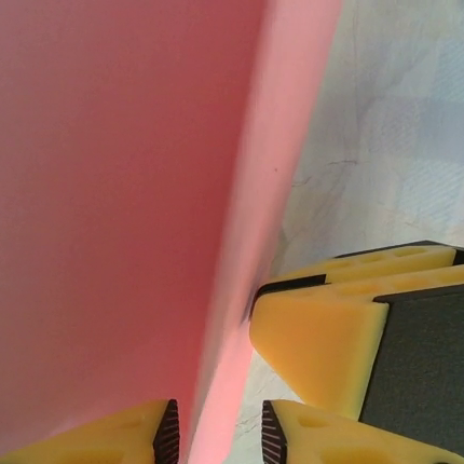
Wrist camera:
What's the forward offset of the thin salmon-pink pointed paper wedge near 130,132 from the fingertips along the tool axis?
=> 2.1 cm
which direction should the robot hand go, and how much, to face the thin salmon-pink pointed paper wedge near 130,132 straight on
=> Left by 1.8 cm, up by 5.8 cm
